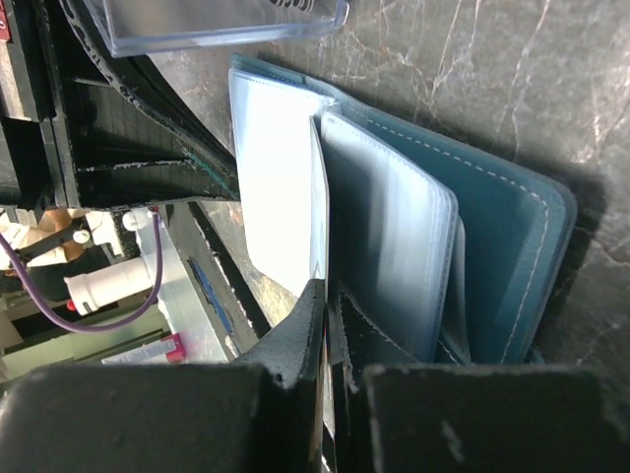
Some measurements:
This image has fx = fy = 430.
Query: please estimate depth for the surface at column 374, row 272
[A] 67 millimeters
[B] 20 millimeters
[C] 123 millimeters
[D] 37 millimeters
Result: C
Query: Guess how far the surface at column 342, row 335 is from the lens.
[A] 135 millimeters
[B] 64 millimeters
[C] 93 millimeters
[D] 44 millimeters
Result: C
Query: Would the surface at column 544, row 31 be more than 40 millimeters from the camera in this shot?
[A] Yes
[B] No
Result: A
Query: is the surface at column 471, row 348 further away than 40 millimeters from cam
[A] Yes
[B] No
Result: A
